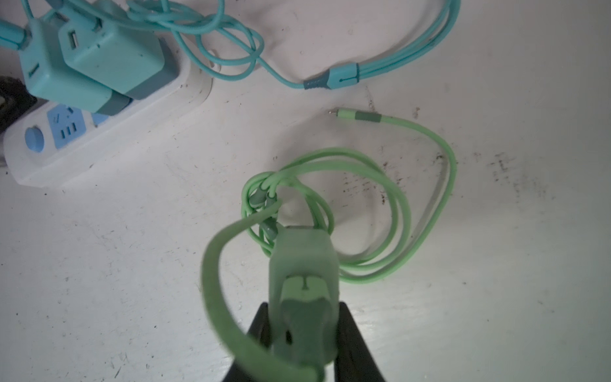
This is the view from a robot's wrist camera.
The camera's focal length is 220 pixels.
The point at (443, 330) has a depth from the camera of 15 centimetres.
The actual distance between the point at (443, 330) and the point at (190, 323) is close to 19 centimetres.
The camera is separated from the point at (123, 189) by 20 centimetres.
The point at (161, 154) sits 20 centimetres from the camera.
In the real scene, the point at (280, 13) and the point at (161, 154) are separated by 15 centimetres, point to point.
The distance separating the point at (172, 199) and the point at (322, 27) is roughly 18 centimetres.
